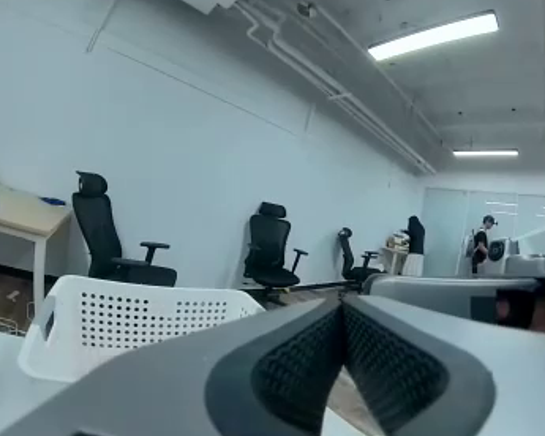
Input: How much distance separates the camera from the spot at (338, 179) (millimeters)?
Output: Around 3703 mm.
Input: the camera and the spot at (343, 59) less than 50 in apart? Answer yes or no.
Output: no
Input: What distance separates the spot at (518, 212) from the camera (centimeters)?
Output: Somewhere near 326.6 cm.
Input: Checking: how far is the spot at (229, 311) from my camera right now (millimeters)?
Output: I'd say 543 mm.
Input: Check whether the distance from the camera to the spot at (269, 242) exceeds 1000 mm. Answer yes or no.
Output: yes
